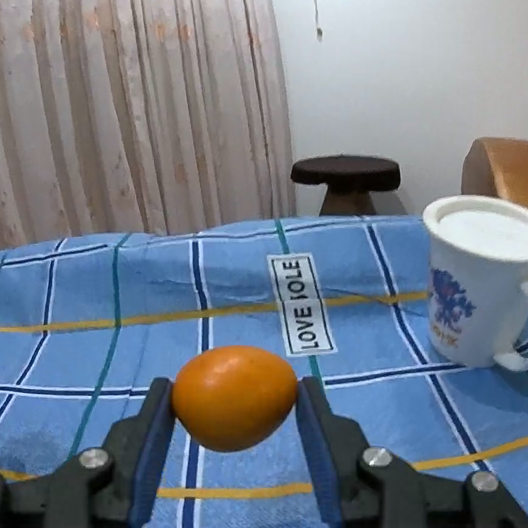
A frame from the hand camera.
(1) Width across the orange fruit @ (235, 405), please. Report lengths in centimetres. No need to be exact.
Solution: 4 centimetres wide.
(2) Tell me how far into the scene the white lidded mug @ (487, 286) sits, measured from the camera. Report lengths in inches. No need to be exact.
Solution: 7 inches from the camera.
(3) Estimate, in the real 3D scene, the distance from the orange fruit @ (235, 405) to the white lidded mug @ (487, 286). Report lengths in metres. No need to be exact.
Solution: approx 0.17 metres
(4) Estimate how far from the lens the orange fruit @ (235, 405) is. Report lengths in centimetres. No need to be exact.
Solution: It's 11 centimetres away.
